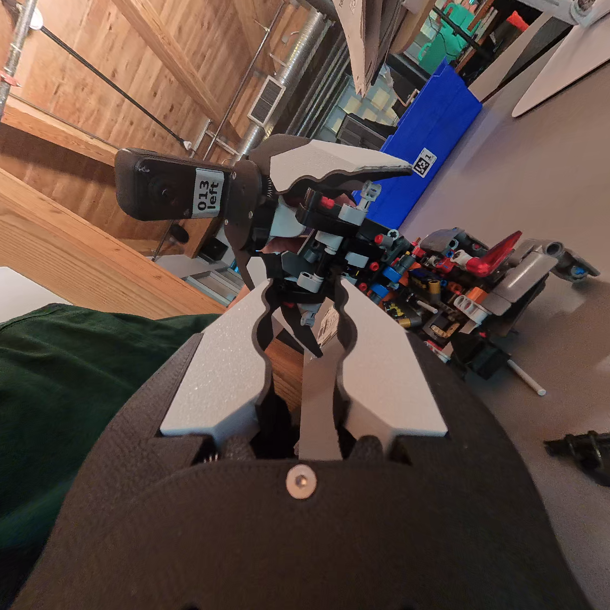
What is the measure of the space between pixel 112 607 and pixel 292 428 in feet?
1.273

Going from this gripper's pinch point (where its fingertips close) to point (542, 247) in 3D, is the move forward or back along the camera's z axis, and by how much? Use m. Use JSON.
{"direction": "back", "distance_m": 0.037}

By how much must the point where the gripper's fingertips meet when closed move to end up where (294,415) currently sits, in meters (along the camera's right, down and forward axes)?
(-0.025, 0.262, 0.423)

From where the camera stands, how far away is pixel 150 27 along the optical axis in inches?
88.57

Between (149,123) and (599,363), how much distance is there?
449.7 centimetres

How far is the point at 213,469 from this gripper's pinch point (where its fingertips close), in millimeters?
114

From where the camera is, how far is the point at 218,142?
4.370m

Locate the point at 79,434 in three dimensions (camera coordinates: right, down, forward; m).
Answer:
(-0.209, 0.120, 0.237)

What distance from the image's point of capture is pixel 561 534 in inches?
3.36

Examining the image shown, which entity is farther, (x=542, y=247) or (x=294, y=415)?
(x=294, y=415)

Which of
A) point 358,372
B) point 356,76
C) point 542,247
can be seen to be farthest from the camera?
point 356,76

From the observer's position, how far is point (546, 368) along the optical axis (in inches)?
4.66

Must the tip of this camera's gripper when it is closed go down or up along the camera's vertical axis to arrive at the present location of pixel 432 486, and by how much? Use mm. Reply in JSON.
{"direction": "down", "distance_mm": 50}

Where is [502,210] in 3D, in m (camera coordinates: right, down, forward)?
(0.169, -0.081, 0.220)

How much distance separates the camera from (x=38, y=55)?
200.6 centimetres

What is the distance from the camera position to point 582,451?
87 millimetres

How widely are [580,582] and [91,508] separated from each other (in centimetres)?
13.3

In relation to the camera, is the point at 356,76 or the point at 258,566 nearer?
the point at 258,566

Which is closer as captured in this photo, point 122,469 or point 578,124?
point 122,469

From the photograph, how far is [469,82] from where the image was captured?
76.78 inches

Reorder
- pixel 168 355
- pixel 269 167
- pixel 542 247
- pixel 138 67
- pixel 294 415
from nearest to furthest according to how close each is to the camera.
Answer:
1. pixel 542 247
2. pixel 269 167
3. pixel 168 355
4. pixel 294 415
5. pixel 138 67

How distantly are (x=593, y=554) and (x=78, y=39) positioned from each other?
3721mm

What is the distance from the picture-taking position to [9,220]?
67.9 centimetres

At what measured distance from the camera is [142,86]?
9.577ft

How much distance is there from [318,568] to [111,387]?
325 mm

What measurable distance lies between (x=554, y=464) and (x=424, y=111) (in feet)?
1.721

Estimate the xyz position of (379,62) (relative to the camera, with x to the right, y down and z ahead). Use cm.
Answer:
(9.8, -31.8, 33.5)
